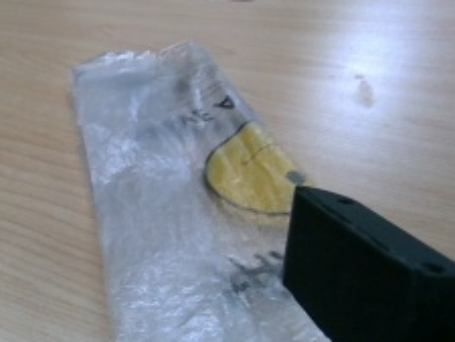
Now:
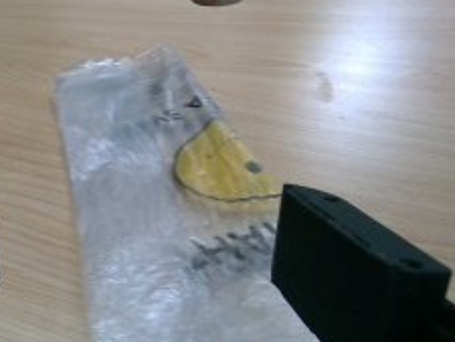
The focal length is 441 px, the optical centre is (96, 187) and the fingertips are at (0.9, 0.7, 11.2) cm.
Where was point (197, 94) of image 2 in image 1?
[228, 93]
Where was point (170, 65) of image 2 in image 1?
[198, 61]
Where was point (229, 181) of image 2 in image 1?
[269, 192]
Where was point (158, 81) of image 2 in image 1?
[185, 78]
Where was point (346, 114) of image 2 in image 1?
[392, 121]
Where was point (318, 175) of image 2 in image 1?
[367, 188]
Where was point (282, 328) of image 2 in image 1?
out of view
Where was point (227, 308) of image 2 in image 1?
out of view
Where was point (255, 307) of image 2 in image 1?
out of view
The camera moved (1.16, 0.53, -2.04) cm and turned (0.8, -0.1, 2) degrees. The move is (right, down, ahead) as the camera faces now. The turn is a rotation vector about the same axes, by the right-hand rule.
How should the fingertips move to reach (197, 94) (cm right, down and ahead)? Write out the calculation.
In image 1: (228, 93)
Lens distortion: small
With the camera's turn undone = (228, 93) rotated by (-0.8, 0.1, -2) degrees = (225, 95)
Shift in x = 225 - 197 = 28 px
Pixels from centre = 225 - 96 = 129 px
Depth = (focal length * move right - pixels from centre * move ahead) / shift = (441 * 1.16 - 129 * (-2.04)) / 28 = (511.56 - (-263.16)) / 28 = 774.72 / 28 = 27.7 cm
Right of the camera = (x - centre x) * depth / focal length = (197 - 96) * 27.7 / 441 = 6.3 cm
Down from the camera = (y - centre y) * depth / focal length = (94 - 187) * 27.7 / 441 = -5.8 cm
Offset = (right, down, depth) - fingertips = (6.3, -5.8, 27.7) - (0.9, 0.7, 11.2) = (5.4, -6.5, 16.5) cm
Is that point where the fingertips would close? no
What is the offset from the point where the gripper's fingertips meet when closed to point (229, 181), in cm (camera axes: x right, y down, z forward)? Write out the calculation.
In image 1: (269, 192)
Lens distortion: small
With the camera's turn undone = (269, 192) rotated by (-0.8, 0.1, -2) degrees = (270, 192)
Shift in x = 270 - 229 = 41 px
Pixels from centre = 270 - 96 = 174 px
Depth = (focal length * move right - pixels from centre * move ahead) / shift = (441 * 1.16 - 174 * (-2.04)) / 41 = (511.56 - (-354.96)) / 41 = 866.52 / 41 = 21.1 cm
Right of the camera = (x - centre x) * depth / focal length = (229 - 96) * 21.1 / 441 = 6.4 cm
Down from the camera = (y - centre y) * depth / focal length = (181 - 187) * 21.1 / 441 = -0.3 cm
Offset = (right, down, depth) - fingertips = (6.4, -0.3, 21.1) - (0.9, 0.7, 11.2) = (5.5, -1.0, 9.9) cm
Is that point where the fingertips would close? no
